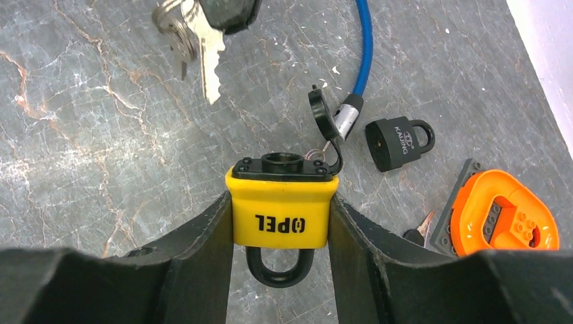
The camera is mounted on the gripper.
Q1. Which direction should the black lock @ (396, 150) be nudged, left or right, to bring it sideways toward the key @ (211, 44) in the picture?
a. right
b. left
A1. b

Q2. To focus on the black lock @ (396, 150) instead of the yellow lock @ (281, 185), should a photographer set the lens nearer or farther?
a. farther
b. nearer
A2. a

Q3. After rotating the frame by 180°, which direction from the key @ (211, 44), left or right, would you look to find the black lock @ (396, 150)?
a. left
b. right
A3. a

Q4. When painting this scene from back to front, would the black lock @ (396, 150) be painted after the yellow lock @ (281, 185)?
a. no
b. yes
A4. a

